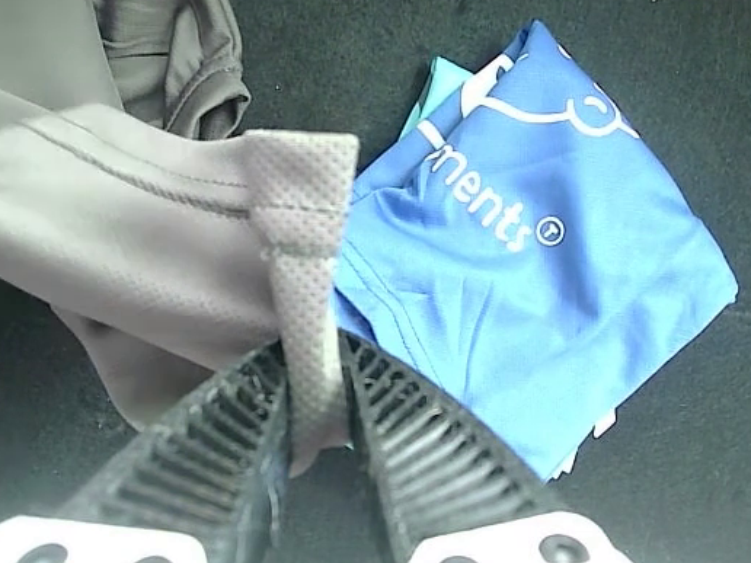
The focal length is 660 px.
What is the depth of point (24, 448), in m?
0.277
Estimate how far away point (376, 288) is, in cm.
26.6
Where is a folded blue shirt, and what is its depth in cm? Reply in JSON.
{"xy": [542, 259], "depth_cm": 29.9}
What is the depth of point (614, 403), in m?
0.309
